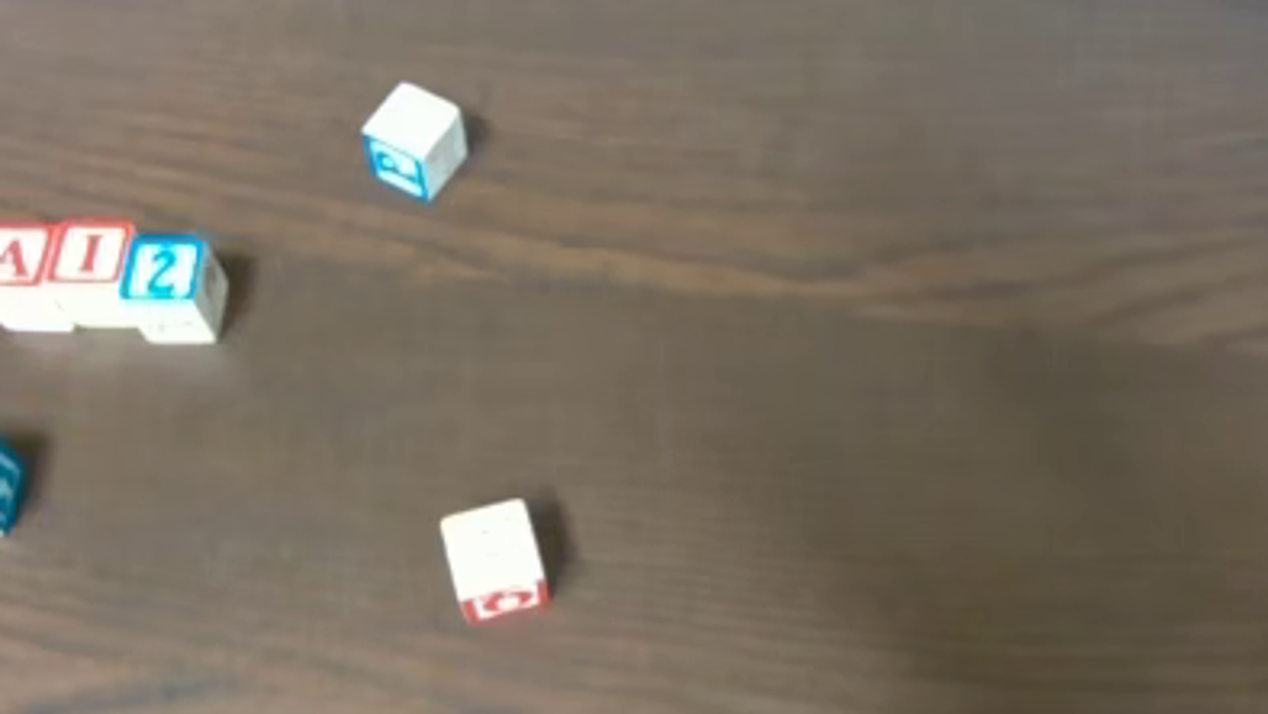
The width across the plain white block at <490, 538> works out to 29 millimeters.
The scene depth at the plain white block at <490, 538> is 358 millimeters.
